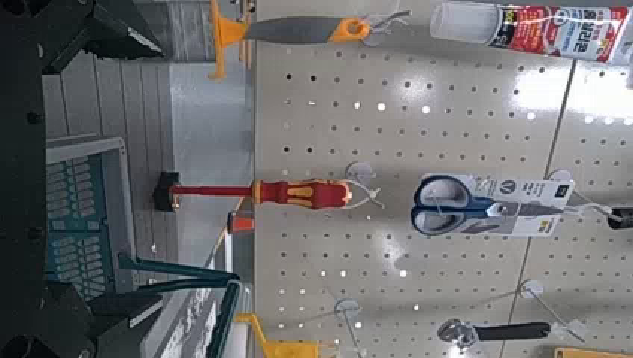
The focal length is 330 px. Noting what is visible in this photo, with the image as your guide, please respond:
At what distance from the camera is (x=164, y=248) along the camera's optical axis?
2.711 feet

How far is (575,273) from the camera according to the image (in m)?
0.492

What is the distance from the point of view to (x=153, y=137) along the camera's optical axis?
0.734 m

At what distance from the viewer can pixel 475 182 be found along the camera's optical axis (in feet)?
1.154

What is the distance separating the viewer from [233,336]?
377 millimetres

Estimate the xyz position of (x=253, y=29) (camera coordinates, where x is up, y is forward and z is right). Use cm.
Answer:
(13.5, 28.1, -5.7)

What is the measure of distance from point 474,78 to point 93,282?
1.614 ft

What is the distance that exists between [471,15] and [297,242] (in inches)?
12.72

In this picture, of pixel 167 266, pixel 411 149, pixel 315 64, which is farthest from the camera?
pixel 411 149

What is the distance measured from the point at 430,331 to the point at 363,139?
322mm

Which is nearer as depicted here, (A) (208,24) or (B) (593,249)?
(A) (208,24)

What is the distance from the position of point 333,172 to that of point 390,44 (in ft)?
0.555

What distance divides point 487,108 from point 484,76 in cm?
3.9

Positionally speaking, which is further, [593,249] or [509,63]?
[593,249]

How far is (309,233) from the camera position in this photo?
1.437ft

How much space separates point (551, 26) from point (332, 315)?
1.420 ft

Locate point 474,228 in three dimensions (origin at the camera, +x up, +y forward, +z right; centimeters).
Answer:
(-5.4, 37.4, 18.0)

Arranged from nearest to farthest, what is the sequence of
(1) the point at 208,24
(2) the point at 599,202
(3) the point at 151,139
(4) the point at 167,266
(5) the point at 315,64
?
(1) the point at 208,24 → (4) the point at 167,266 → (5) the point at 315,64 → (2) the point at 599,202 → (3) the point at 151,139

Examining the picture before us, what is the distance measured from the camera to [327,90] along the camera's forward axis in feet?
1.284

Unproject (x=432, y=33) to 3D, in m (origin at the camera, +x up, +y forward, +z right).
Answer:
(0.143, 0.308, 0.109)

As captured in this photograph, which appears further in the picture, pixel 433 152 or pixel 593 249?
pixel 593 249

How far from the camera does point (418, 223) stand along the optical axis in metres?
0.364

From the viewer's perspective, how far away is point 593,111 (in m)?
0.425
